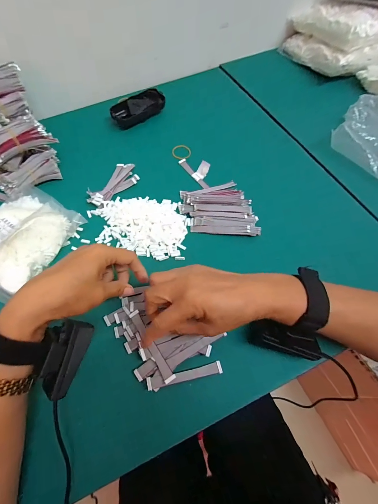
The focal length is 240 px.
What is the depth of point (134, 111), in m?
0.462
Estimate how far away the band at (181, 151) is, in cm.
43.6
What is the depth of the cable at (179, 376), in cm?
27.6
